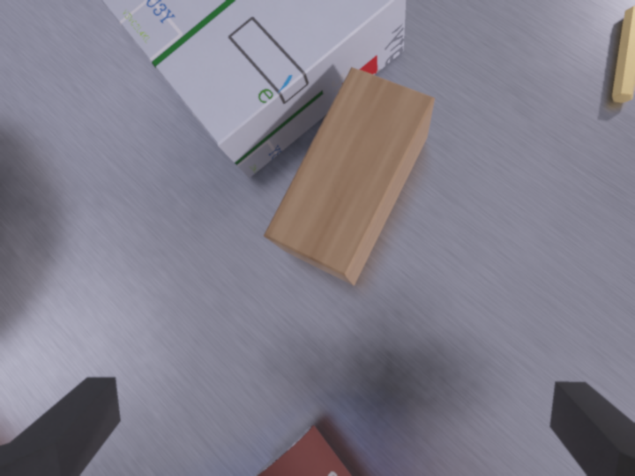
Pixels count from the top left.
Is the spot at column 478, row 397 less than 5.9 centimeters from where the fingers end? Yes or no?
no

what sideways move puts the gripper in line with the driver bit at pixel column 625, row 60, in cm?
right by 13.5

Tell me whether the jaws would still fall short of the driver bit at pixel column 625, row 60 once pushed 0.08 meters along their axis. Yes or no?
yes

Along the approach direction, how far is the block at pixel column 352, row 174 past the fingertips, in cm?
8.5

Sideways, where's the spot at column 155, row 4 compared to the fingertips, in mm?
left by 83

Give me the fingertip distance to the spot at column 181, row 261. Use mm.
145

